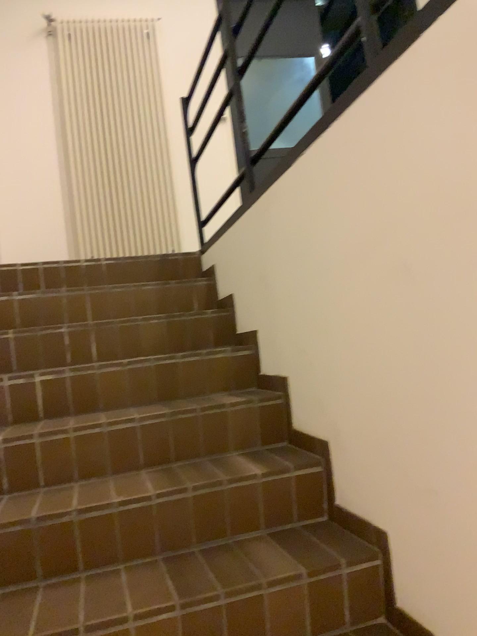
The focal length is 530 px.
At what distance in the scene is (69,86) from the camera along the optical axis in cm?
409

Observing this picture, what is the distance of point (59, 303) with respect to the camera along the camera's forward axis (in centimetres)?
252

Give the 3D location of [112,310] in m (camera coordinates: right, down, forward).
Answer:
(-0.59, 0.00, 2.51)

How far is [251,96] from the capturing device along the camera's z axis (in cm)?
458

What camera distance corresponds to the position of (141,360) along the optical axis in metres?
2.09

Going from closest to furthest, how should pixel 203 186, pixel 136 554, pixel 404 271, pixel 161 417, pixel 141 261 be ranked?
1. pixel 404 271
2. pixel 136 554
3. pixel 161 417
4. pixel 141 261
5. pixel 203 186

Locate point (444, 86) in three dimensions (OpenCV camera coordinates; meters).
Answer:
(0.39, -0.42, 0.99)

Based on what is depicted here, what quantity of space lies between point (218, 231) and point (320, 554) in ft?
5.82

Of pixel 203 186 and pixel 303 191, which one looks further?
pixel 203 186

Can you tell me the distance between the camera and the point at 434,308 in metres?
1.08

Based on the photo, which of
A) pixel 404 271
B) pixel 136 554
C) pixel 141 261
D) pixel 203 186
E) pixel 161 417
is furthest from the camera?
pixel 203 186

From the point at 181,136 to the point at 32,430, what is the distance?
3005 millimetres

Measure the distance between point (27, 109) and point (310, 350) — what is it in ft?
11.2

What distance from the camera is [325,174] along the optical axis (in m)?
1.50

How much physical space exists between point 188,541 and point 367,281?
2.91 feet

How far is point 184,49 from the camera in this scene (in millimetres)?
4207

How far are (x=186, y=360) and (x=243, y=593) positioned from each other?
3.26ft

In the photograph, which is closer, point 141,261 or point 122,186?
point 141,261

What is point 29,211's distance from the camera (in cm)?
398

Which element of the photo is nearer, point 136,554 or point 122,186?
point 136,554

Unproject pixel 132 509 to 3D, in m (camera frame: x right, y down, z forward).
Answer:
(-0.29, 0.55, 1.46)

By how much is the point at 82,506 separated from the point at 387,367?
896mm

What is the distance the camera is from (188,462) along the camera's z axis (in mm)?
1748
